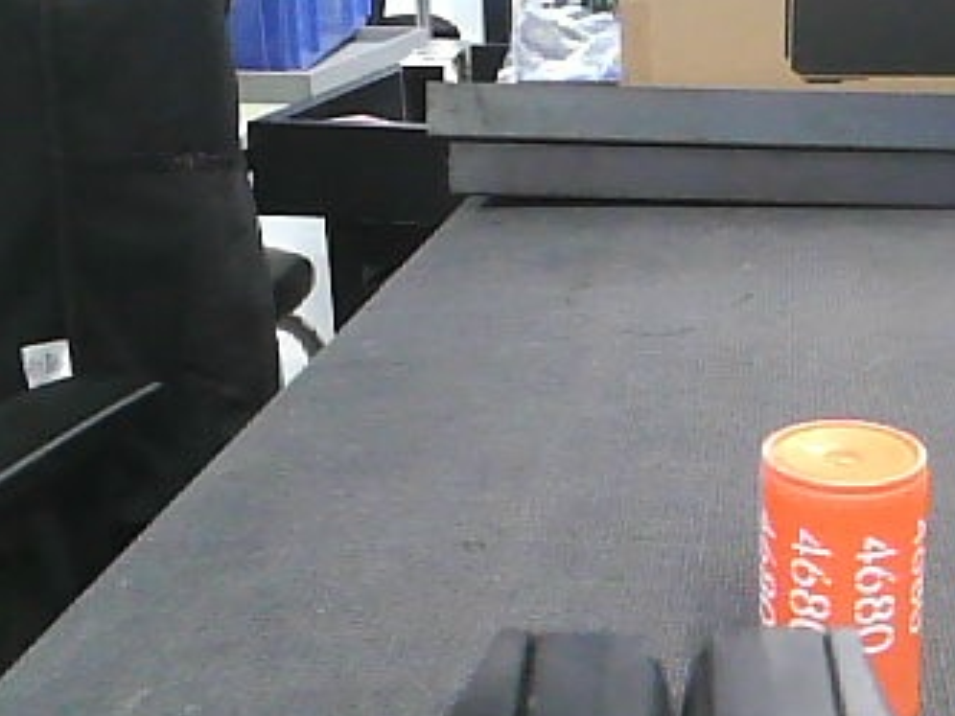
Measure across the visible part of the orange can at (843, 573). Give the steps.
Real size ≈ 4.2 cm
Opposite edges: (760, 573), (921, 573)
Apparent size = 921 - 760 = 161 px
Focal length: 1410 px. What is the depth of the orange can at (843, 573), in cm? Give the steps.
Depth = focal length × real size / apparent size = 1410 × 4.2 / 161 = 36.8 cm
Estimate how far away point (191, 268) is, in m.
1.043
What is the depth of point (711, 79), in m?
0.940
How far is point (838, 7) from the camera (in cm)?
92.3
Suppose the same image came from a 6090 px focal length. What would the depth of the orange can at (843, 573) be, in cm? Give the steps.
Depth = focal length × real size / apparent size = 6090 × 4.2 / 161 = 158.9 cm
